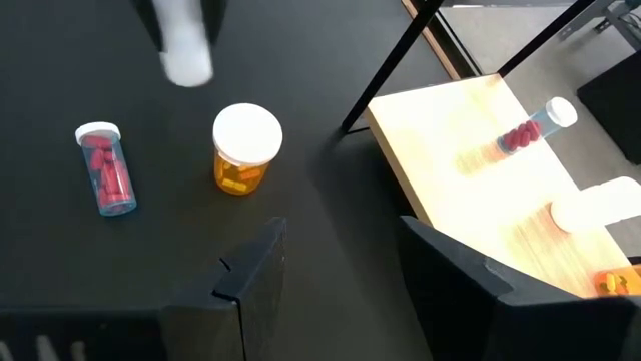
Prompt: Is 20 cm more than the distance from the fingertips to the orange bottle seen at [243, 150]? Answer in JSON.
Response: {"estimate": true}

